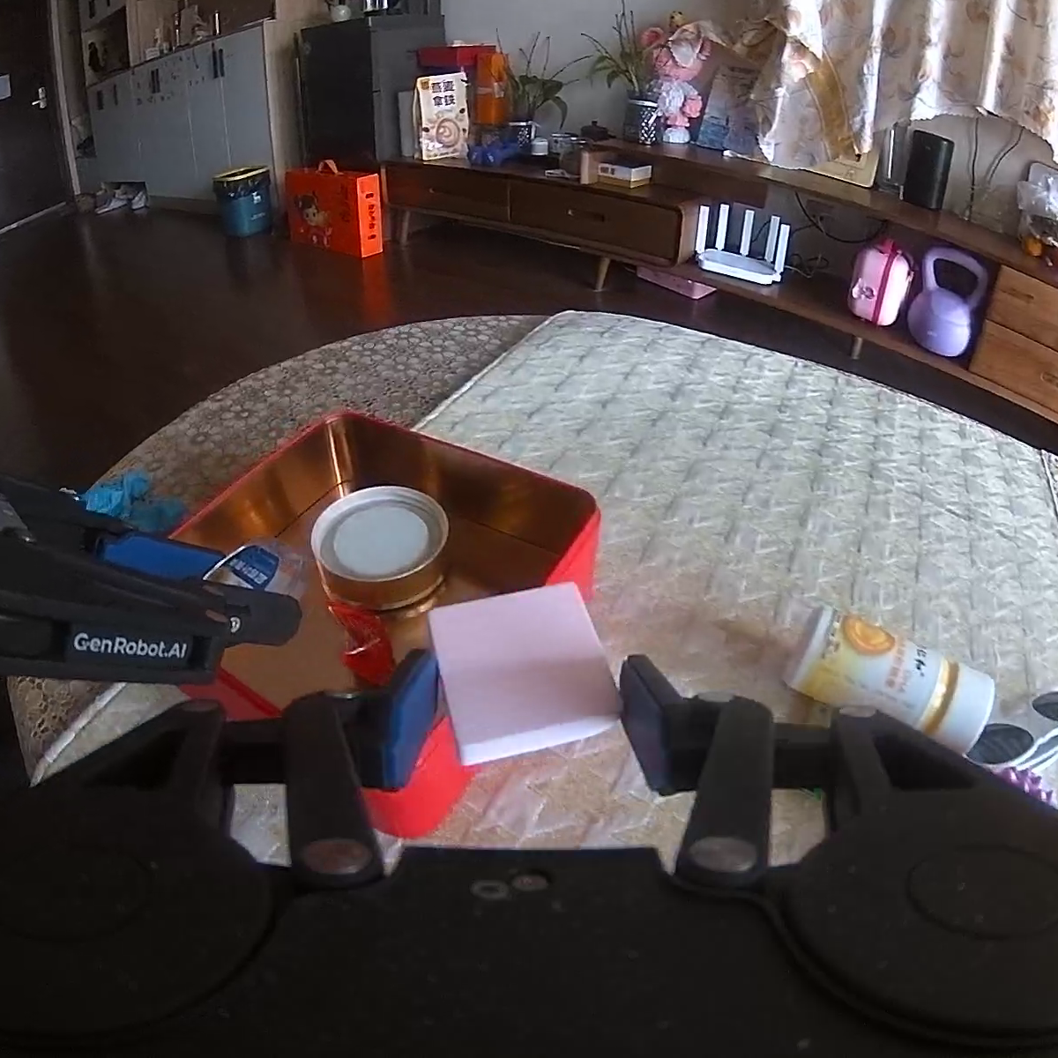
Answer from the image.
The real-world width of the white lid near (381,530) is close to 8 centimeters.
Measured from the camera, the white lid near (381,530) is 36 centimeters away.
